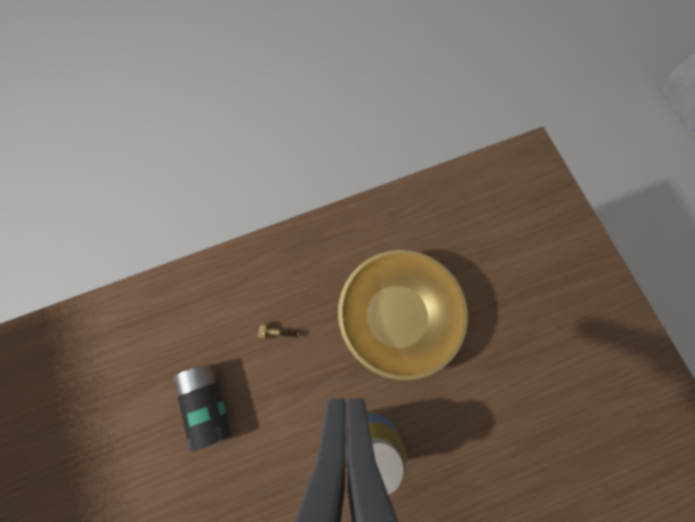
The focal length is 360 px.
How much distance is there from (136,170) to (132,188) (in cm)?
6.4

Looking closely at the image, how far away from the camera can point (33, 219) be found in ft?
3.756

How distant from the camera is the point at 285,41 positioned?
4.281 feet

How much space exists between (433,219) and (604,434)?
238 millimetres

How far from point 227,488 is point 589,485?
0.302 meters

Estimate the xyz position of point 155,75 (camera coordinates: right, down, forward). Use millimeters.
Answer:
(-690, -665, 1275)

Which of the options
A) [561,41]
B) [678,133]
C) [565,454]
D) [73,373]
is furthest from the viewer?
[561,41]

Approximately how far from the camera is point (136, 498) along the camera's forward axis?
0.297 m

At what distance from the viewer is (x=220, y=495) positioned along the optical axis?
297 millimetres

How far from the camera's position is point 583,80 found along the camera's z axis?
124.7cm

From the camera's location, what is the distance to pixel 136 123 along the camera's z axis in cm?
122.8

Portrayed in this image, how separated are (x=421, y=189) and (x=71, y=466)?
1.322 feet

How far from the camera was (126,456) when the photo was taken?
0.305 m

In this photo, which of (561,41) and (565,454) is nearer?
(565,454)

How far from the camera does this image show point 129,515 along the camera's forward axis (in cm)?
29.4

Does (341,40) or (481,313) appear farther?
(341,40)

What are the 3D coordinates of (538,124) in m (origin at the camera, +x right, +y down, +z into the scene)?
(0.648, -0.464, 1.207)

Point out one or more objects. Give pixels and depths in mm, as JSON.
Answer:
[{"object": "bowl", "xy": [402, 314], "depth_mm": 328}, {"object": "bottle", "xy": [386, 450], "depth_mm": 225}, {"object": "battery", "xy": [201, 407], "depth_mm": 284}, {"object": "bolt", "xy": [274, 332], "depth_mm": 319}]
